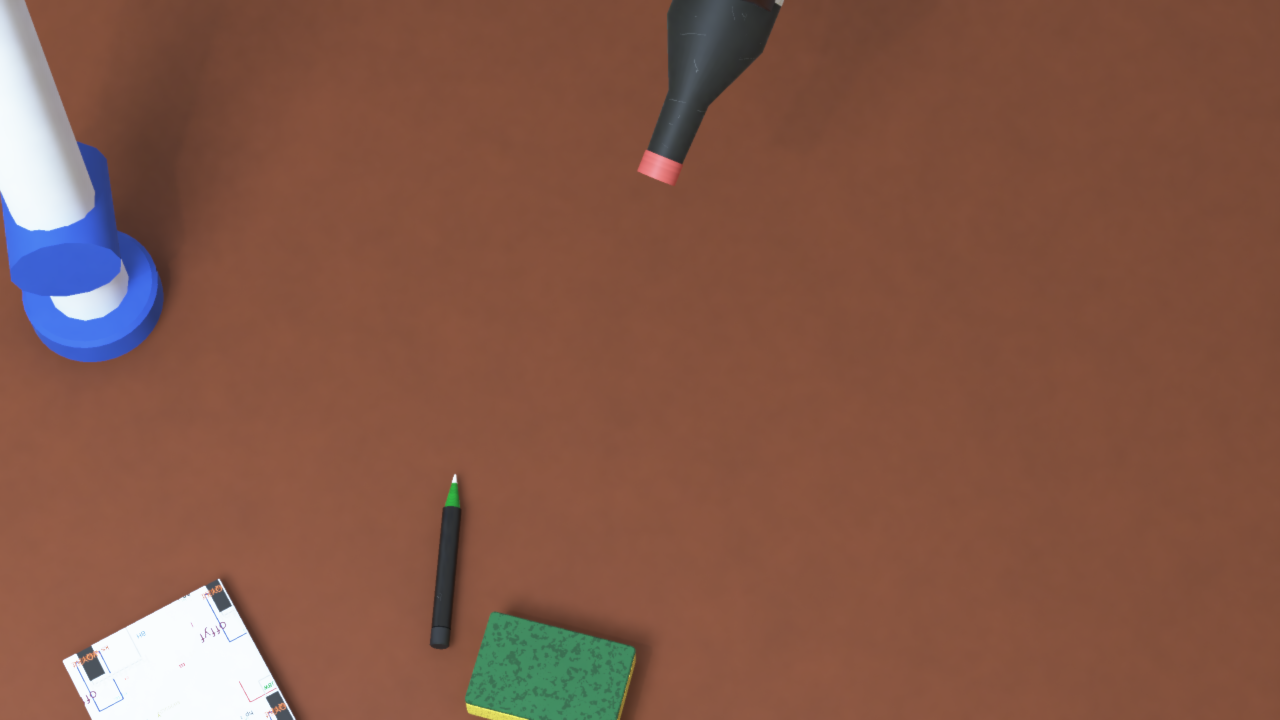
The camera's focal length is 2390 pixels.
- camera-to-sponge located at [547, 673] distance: 5.9 ft
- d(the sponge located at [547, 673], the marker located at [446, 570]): 0.4 ft
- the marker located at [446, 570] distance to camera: 6.1 ft
